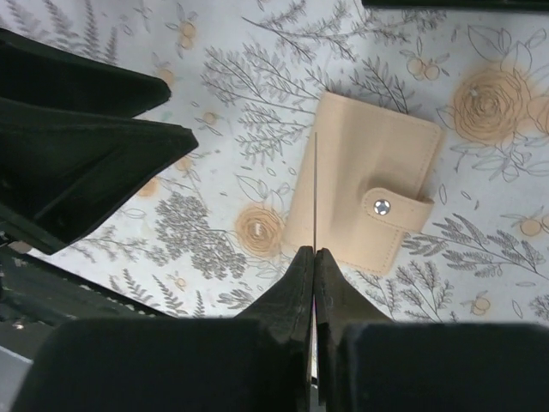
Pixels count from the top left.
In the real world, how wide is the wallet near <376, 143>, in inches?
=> That'd be about 3.3in.
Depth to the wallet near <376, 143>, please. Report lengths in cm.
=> Estimated at 22.0cm.
